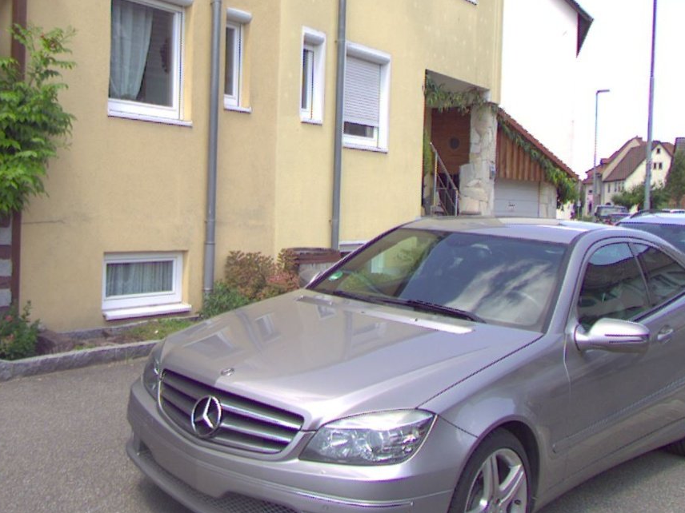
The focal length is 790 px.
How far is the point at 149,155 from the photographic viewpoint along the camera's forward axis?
26.2 ft

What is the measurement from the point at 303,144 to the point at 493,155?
613cm

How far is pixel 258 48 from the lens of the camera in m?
9.31

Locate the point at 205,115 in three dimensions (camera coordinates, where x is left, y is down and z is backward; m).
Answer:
(1.52, -1.51, -8.64)

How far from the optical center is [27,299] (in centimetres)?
680

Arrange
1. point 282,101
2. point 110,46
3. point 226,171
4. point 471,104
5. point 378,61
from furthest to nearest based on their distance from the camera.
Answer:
point 471,104, point 378,61, point 282,101, point 226,171, point 110,46

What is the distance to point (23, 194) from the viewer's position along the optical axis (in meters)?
6.38

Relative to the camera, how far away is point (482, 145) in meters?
15.5

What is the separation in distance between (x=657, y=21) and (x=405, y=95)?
11.2 meters

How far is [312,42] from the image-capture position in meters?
10.5

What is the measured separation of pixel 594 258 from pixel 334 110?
22.8ft

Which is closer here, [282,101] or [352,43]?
[282,101]

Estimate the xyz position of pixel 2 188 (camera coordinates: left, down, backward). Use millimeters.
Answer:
(2593, -496, -5752)

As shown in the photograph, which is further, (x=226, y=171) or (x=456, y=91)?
(x=456, y=91)

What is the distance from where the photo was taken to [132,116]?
7718mm

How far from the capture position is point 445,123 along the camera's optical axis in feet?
53.3

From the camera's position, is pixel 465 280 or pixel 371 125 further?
pixel 371 125

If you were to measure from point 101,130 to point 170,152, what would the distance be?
3.23ft

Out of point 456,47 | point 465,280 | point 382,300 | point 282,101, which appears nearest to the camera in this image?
point 382,300

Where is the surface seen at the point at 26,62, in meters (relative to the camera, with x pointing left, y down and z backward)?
(2.52, -1.50, -5.99)

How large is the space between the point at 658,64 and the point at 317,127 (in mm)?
13495

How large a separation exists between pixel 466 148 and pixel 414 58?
3753 millimetres

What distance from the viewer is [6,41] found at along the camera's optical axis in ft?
21.2
